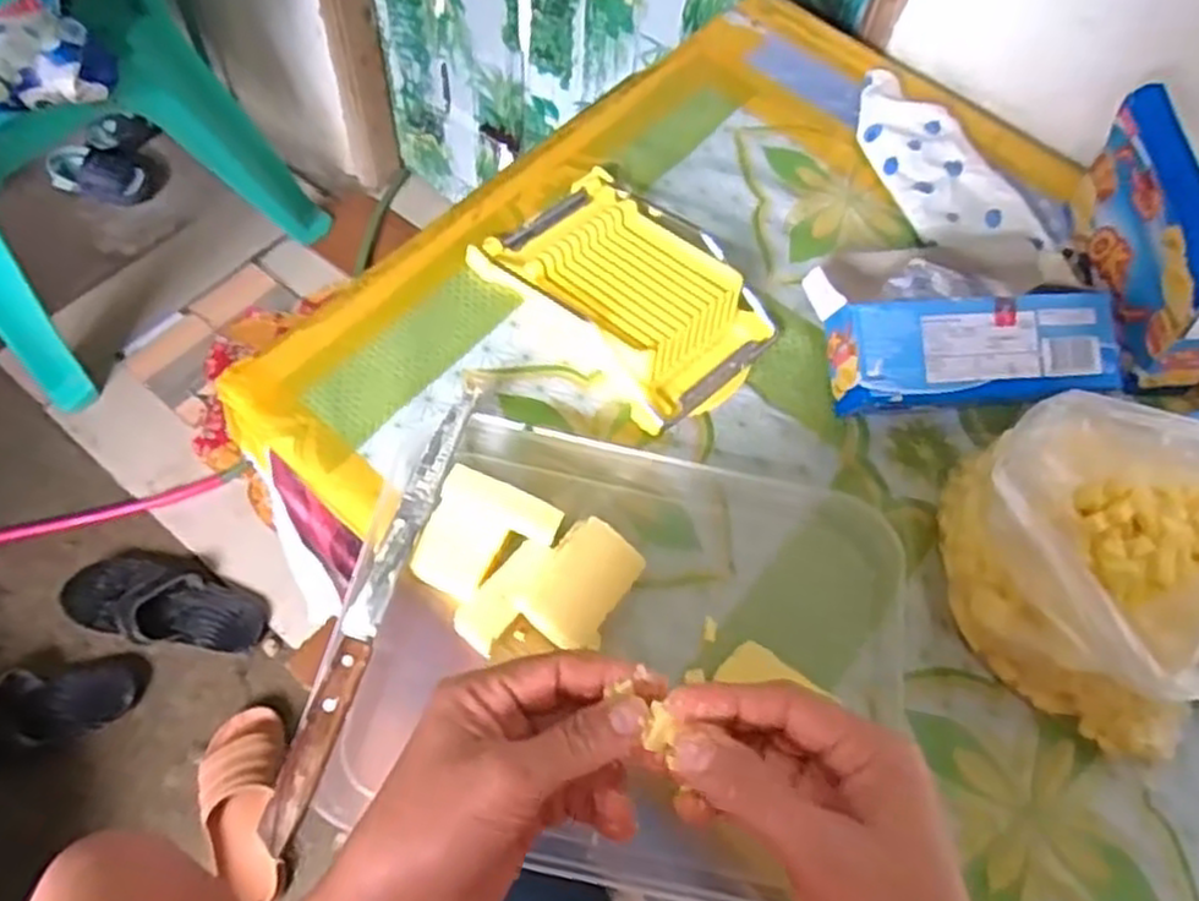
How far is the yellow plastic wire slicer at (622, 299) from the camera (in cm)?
60.8
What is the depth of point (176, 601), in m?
1.212
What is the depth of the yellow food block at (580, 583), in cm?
49.7
